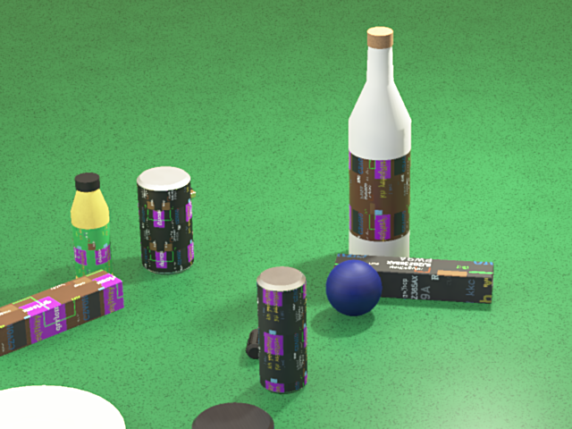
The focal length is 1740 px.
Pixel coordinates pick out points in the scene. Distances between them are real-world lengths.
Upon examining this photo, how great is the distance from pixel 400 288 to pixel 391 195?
117 mm

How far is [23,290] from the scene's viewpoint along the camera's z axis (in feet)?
7.009

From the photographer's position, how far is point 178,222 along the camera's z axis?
2.136 metres

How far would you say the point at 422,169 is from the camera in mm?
2445

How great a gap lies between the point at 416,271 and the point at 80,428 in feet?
1.559

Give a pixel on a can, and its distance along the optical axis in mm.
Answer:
(165, 220), 2129 mm

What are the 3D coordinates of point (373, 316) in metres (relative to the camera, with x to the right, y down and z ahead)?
(0.103, 0.121, 2.057)

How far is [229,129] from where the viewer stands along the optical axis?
259.3 cm

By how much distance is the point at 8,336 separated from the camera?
6.515ft

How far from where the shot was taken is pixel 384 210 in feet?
6.988

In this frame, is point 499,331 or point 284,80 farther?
point 284,80

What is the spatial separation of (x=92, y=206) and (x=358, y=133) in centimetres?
33.2

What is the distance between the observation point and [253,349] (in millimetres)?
1961

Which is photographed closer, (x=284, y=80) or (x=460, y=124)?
(x=460, y=124)

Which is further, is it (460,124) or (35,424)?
(460,124)

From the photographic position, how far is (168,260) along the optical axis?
2153 millimetres

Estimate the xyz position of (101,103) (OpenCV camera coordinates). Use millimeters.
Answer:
(-287, -173, 2699)

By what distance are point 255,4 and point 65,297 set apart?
1.199 metres
